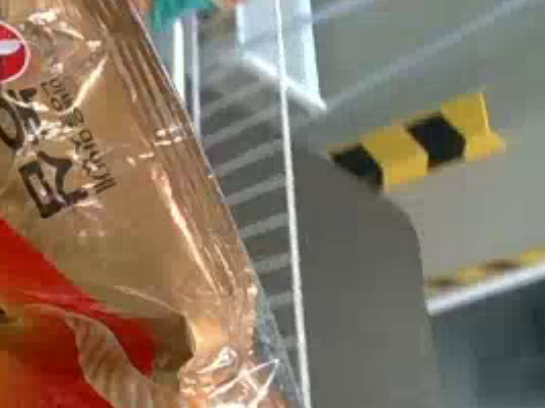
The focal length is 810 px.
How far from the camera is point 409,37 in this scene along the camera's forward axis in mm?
1784

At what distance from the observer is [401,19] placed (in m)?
1.82

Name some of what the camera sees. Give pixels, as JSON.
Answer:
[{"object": "snack bag", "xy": [111, 355]}]

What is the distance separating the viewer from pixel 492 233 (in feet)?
6.77

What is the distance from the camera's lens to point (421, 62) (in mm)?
1738

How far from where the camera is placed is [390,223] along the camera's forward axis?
1264 millimetres

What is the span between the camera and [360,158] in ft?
5.80

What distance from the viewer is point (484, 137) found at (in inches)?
63.90
